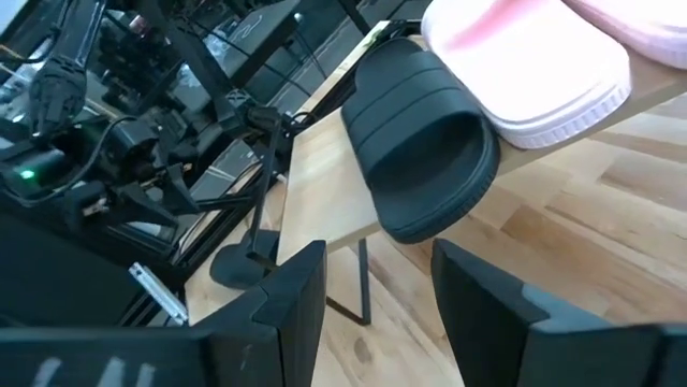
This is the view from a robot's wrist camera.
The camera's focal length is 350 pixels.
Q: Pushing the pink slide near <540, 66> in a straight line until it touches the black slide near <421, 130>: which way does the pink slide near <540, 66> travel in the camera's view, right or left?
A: Left
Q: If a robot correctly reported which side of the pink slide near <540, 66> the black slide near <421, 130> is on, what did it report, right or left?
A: Left
